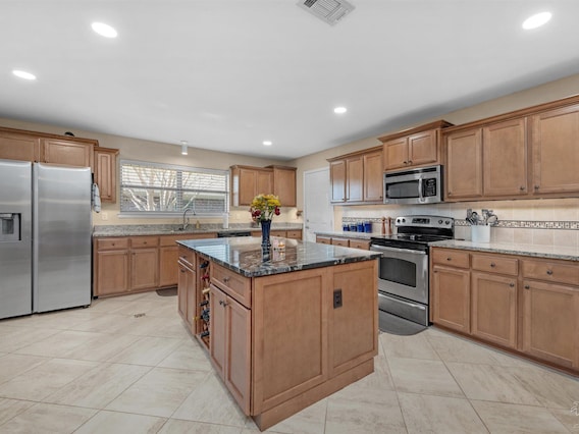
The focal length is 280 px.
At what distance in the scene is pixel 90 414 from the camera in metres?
1.83

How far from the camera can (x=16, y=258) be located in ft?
11.3

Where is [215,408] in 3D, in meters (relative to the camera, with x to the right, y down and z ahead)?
(-0.47, 1.24, 1.85)

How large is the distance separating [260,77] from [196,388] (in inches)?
106

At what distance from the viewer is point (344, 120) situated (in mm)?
3911

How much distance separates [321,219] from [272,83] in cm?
329

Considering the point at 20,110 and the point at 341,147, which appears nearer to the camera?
the point at 20,110

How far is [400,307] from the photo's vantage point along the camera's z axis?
10.9 feet

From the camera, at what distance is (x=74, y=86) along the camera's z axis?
2.98 m

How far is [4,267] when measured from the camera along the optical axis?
340cm

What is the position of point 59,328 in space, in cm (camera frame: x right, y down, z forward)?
(-247, 120, 315)

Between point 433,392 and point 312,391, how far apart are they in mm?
879

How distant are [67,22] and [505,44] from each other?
3.20 meters

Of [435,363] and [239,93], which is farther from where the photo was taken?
[239,93]

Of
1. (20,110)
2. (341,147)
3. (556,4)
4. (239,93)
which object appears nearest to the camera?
(556,4)

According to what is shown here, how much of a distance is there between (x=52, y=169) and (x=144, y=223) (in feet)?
5.28

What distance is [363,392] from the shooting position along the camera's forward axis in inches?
77.3

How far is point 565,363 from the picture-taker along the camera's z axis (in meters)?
2.08

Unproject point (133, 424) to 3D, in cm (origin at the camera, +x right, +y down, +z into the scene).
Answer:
(-93, 124, 173)

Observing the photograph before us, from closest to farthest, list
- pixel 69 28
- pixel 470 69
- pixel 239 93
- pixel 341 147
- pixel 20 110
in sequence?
pixel 69 28
pixel 470 69
pixel 239 93
pixel 20 110
pixel 341 147

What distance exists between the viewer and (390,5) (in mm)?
1751

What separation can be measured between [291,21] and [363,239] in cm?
271

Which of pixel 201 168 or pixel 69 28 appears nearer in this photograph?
pixel 69 28
